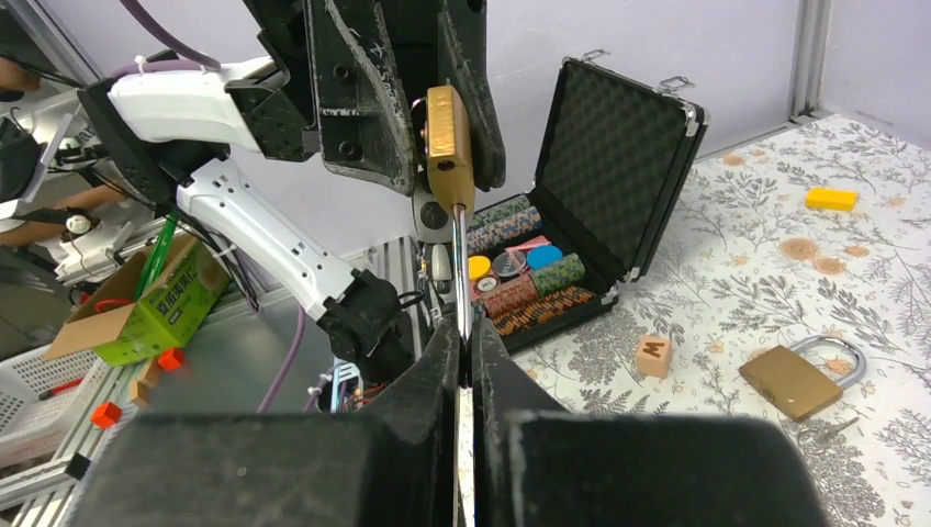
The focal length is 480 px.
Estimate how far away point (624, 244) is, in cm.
57.5
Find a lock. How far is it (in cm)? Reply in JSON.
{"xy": [786, 379], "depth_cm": 43.9}
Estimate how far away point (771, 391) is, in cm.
43.7
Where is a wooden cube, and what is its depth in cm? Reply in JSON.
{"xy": [654, 348], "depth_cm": 49.1}
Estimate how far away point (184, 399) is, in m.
0.710
